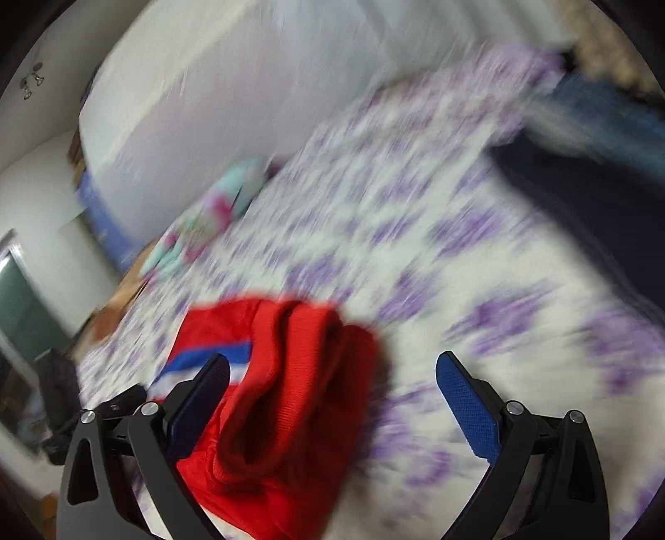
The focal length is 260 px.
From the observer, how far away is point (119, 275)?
4.287 feet

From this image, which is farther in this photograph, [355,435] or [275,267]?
[275,267]

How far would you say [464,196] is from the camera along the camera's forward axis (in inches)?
9.06

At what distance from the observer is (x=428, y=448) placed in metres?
0.098

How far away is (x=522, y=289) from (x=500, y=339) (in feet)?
0.125

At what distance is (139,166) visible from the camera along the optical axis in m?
0.789

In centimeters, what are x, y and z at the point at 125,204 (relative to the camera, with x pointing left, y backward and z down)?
(103.6, -90.7, -39.7)

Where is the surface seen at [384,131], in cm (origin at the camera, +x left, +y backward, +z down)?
(-11.9, -51.1, -35.5)

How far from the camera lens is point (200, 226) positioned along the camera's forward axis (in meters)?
0.571

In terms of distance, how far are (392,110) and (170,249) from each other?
713 millimetres

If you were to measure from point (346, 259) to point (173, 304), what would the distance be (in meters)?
0.384

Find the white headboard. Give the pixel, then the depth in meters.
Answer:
[249, 104], 0.663 meters

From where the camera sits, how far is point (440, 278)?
17.3 cm

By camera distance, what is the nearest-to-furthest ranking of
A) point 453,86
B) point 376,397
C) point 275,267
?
point 376,397
point 275,267
point 453,86

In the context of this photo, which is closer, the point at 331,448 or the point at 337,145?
the point at 331,448

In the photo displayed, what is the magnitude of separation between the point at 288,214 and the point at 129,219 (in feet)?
3.561

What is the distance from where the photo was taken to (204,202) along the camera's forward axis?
24.59 inches

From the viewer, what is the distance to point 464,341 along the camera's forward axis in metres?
0.129
